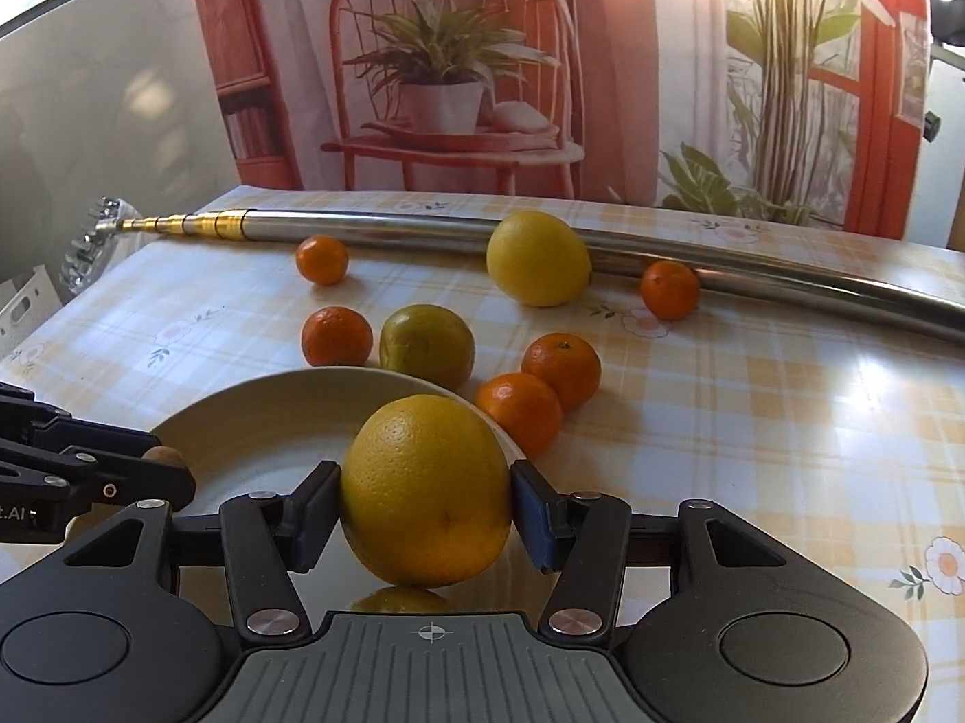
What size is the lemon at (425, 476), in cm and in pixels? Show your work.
Physical span ≈ 5.0 cm
Endpoints: (425, 395), (425, 587)
Apparent span = 587 - 395 = 192 px
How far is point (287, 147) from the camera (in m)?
0.906
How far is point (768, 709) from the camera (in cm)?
3.6
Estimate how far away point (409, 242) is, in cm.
37.0
